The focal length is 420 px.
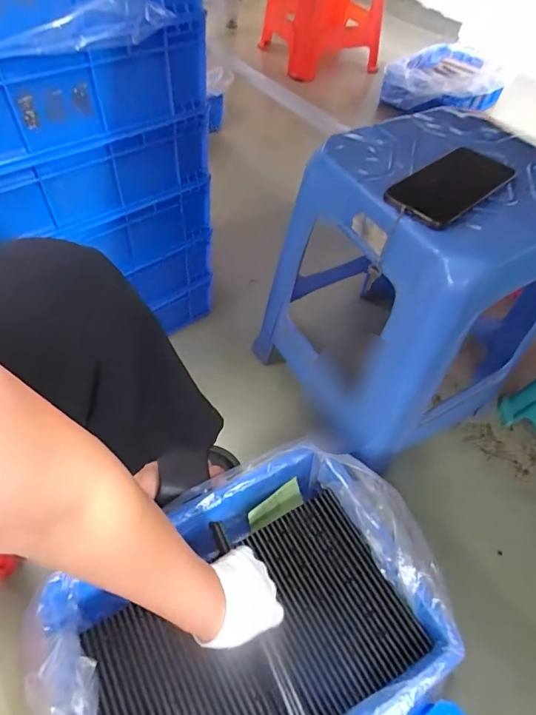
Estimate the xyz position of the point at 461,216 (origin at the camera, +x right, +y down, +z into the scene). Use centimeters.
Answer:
(19.8, -14.4, 43.2)

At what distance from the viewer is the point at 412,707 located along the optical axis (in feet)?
1.494

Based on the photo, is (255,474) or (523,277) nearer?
(523,277)

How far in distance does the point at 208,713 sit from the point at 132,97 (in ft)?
2.354

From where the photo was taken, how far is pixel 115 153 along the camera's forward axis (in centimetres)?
54.5

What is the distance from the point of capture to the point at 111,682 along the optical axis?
1.559ft

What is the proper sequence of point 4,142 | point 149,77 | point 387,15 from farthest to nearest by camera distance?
point 387,15, point 149,77, point 4,142

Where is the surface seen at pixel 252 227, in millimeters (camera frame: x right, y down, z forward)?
(-45, -385, 1252)

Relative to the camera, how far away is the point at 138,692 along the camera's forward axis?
47.5 centimetres

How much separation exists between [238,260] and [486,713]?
112.6 cm

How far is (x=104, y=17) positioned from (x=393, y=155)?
1.104ft

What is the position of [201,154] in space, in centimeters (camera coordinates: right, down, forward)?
(-9.7, -29.9, 62.2)

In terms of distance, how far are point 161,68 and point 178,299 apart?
36.7 cm

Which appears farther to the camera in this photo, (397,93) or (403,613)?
(397,93)

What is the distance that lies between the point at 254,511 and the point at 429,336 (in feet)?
1.132

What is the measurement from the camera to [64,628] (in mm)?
479

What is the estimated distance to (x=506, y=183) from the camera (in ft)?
1.509

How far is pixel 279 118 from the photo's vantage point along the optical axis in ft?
4.083

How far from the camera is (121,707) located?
46.5cm

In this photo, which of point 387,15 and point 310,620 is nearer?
point 310,620

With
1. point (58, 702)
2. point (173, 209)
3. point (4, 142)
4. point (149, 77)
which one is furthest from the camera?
point (173, 209)

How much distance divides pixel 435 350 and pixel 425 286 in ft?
0.323

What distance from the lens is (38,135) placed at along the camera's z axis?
0.481 meters
